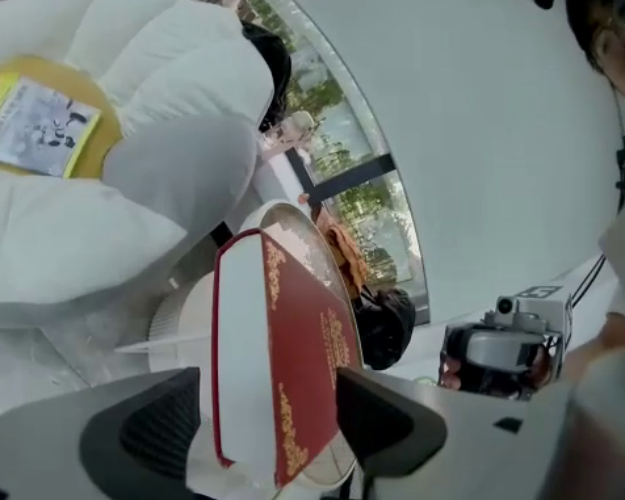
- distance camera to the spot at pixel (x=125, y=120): 11.8 inches
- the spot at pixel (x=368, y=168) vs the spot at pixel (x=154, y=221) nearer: the spot at pixel (x=154, y=221)
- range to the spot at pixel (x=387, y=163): 32.2 inches
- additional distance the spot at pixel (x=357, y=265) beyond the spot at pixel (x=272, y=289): 27.4 inches
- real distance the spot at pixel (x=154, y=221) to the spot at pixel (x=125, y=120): 13.4 inches
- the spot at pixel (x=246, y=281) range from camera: 5.0 inches
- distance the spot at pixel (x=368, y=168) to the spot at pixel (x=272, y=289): 33.4 inches
